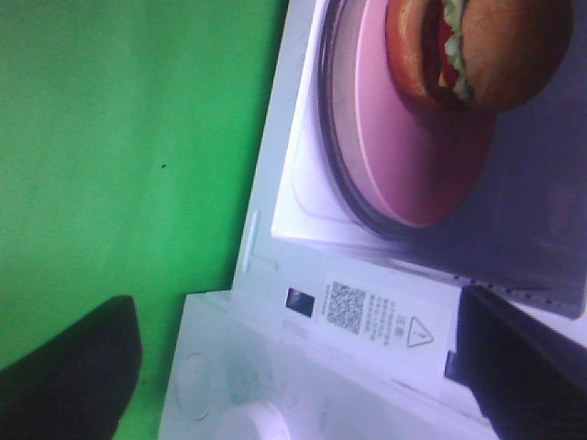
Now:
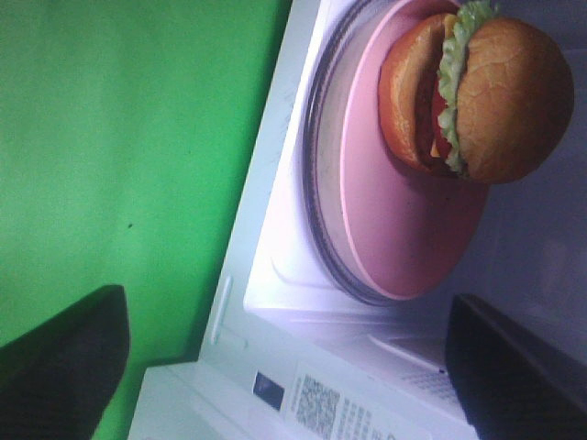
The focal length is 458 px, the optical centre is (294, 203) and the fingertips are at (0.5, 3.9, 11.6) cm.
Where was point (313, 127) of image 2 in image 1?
[326, 64]
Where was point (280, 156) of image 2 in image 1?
[297, 94]
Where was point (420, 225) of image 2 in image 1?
[429, 162]
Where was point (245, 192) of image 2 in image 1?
[266, 131]
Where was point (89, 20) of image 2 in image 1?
out of view
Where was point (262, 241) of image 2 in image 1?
[285, 174]
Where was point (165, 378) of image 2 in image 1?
[203, 303]
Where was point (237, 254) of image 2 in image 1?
[261, 189]
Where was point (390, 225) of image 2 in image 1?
[401, 161]
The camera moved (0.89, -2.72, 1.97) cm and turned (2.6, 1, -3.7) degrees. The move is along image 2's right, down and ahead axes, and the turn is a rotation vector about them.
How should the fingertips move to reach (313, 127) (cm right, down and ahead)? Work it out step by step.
Same point in image 1: (326, 64)
Lens distortion: small
With the camera's turn undone = (326, 64) rotated by (-2.6, -1, 3.7) degrees = (326, 89)
Disparity in y = 89 − 127 = -38 px
Pixels from centre = 89 − 203 = -114 px
Depth = (focal length × move down − pixels from centre × move ahead) ÷ disparity = (458 × (-2.72) − (-114) × 1.97) ÷ (-38) = (-1245.76 − (-224.58)) ÷ (-38) = -1021.18 ÷ (-38) = 26.9 cm
Right of the camera = (x − centre x) × depth ÷ focal length = (313 − 294) × 26.9 ÷ 458 = 1.1 cm
Down from the camera = (y − centre y) × depth ÷ focal length = (127 − 203) × 26.9 ÷ 458 = -4.5 cm
Offset = (right, down, depth) − fingertips = (1.1, -4.5, 26.9) − (0.5, 3.9, 11.6) = (0.6, -8.4, 15.3) cm
If I closed now, would that point be between the fingertips? no
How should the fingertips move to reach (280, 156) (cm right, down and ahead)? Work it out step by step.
Same point in image 1: (297, 94)
Lens distortion: small
With the camera's turn undone = (297, 94) rotated by (-2.6, -1, 3.7) degrees = (295, 116)
Disparity in y = 116 − 156 = -40 px
Pixels from centre = 116 − 203 = -87 px
Depth = (focal length × move down − pixels from centre × move ahead) ÷ disparity = (458 × (-2.72) − (-87) × 1.97) ÷ (-40) = (-1245.76 − (-171.39)) ÷ (-40) = -1074.37 ÷ (-40) = 26.9 cm
Right of the camera = (x − centre x) × depth ÷ focal length = (280 − 294) × 26.9 ÷ 458 = -0.8 cm
Down from the camera = (y − centre y) × depth ÷ focal length = (156 − 203) × 26.9 ÷ 458 = -2.8 cm
Offset = (right, down, depth) − fingertips = (-0.8, -2.8, 26.9) − (0.5, 3.9, 11.6) = (-1.3, -6.7, 15.3) cm
If I closed now, would that point be between the fingertips? no
